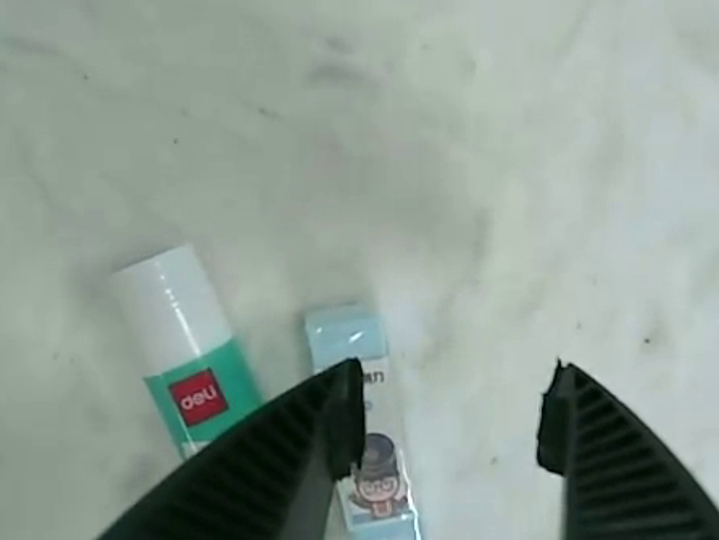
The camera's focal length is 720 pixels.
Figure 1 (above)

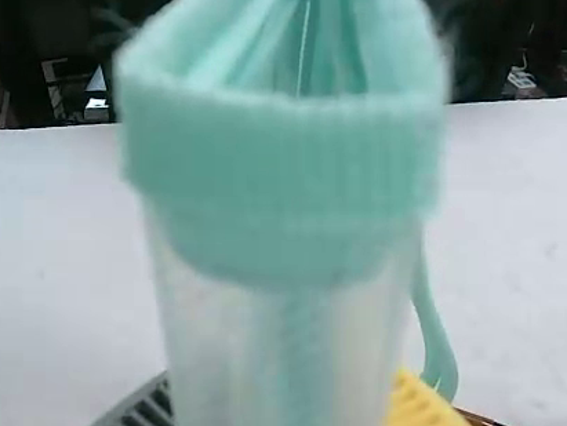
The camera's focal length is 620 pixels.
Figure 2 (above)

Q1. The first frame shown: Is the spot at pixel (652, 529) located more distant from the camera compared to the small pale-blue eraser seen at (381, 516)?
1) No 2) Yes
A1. 1

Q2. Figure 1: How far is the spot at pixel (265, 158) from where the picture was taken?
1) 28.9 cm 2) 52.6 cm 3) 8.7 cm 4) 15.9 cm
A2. 4

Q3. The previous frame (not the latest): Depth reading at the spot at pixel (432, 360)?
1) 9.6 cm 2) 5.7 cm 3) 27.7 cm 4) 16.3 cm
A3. 4

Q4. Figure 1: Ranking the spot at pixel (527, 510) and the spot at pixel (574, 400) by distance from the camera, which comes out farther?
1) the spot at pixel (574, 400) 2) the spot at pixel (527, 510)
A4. 2

